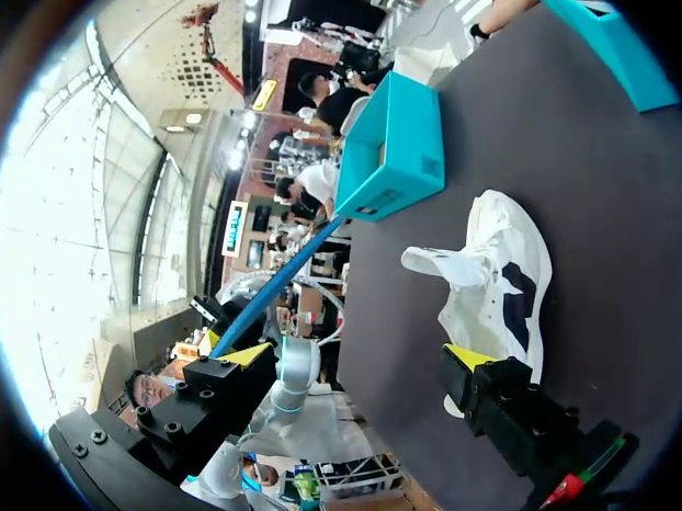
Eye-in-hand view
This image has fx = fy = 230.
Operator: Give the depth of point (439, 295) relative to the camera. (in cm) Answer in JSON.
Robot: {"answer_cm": 40.5}
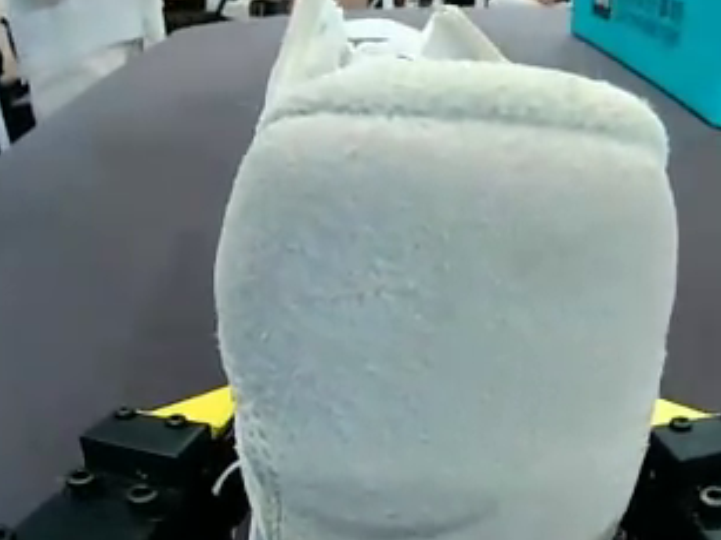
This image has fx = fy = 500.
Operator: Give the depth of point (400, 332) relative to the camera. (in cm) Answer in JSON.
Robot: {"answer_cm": 6.0}
